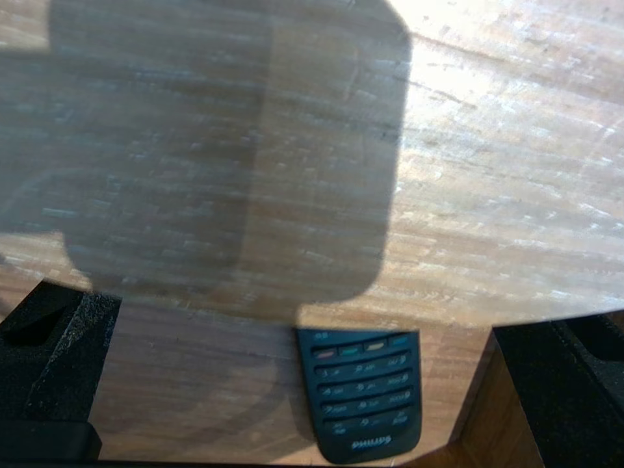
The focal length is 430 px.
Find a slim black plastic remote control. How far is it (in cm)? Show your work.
Pixel: (363, 390)
Edge pixels: (306, 396), (420, 393)
Size in pixels = √((420 − 306)² + (396 − 393)²) = 114 px
Real size ≈ 4.7 cm
Depth = focal length × real size ÷ size in pixels = 430 × 4.7 ÷ 114 = 17.7 cm
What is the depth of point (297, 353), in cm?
18.7
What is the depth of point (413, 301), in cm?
6.7
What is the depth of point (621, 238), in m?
0.07
